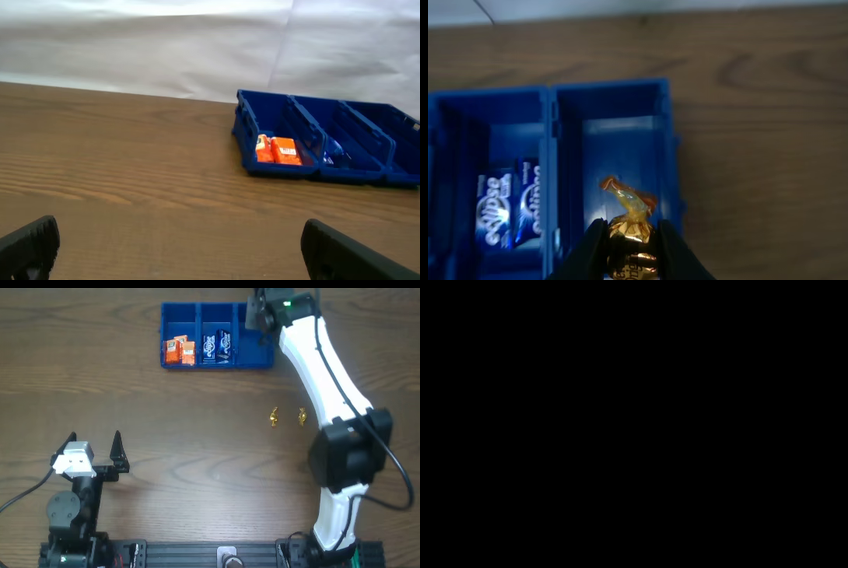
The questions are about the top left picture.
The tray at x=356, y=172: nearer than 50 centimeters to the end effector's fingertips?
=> yes
